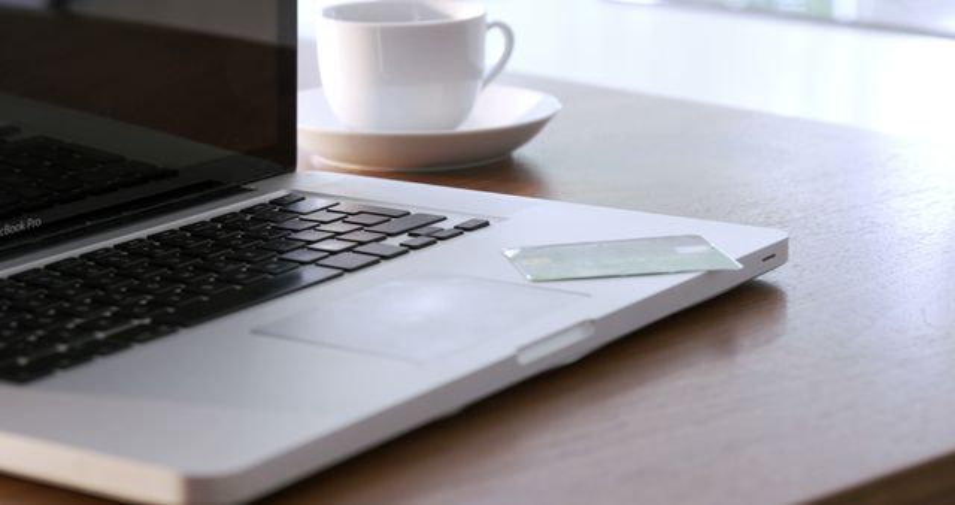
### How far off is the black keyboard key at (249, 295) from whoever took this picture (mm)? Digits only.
916

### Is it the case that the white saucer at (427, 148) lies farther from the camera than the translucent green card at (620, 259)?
Yes.

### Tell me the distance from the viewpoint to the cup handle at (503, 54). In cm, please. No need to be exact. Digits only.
134

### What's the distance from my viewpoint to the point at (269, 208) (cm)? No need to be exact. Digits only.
104

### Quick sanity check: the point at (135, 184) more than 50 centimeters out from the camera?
Yes.

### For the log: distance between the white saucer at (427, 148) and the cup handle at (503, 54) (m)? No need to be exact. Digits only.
0.14

